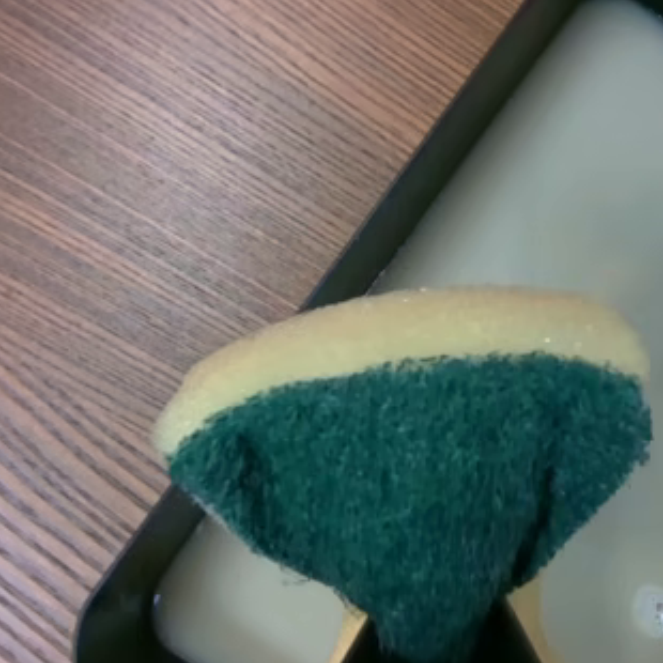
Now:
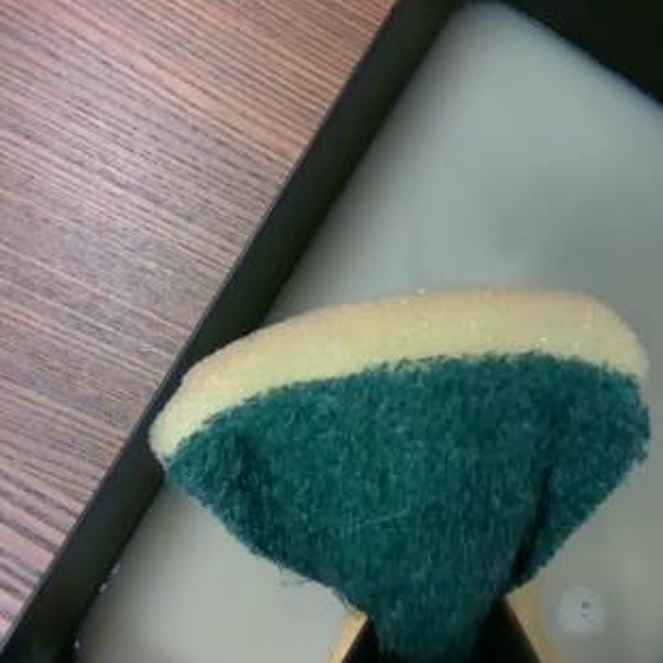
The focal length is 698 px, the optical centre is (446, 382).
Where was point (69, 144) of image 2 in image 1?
[191, 108]
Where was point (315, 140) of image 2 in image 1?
[441, 120]
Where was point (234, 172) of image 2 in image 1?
[346, 148]
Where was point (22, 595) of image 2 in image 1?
[110, 546]
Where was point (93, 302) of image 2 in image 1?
[199, 265]
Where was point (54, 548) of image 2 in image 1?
[141, 502]
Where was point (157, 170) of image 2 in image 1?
[272, 140]
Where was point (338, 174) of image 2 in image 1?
[452, 158]
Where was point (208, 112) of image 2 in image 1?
[327, 86]
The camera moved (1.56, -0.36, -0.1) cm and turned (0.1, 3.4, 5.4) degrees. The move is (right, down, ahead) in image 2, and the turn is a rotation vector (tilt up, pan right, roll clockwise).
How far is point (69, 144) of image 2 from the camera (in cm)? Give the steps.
In image 1: (191, 108)
Lens distortion: small
With the camera's turn undone = (191, 108) rotated by (-0.1, -3.4, -5.4) degrees = (118, 130)
Shift in x = 118 - 69 = 49 px
Pixels from centre = 118 - 446 = -328 px
Depth = (focal length × move right - pixels from centre × move ahead) / shift = (698 × 1.56 - (-328) × (-0.1)) / 49 = (1088.88 - 32.8) / 49 = 1056.08 / 49 = 21.6 cm
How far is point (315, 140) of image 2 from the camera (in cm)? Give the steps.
In image 1: (441, 120)
Lens distortion: small
With the camera's turn undone = (441, 120) rotated by (-0.1, -3.4, -5.4) degrees = (375, 124)
Shift in x = 375 - 315 = 60 px
Pixels from centre = 375 - 446 = -71 px
Depth = (focal length × move right - pixels from centre × move ahead) / shift = (698 × 1.56 - (-71) × (-0.1)) / 60 = (1088.88 - 7.1) / 60 = 1081.78 / 60 = 18.0 cm
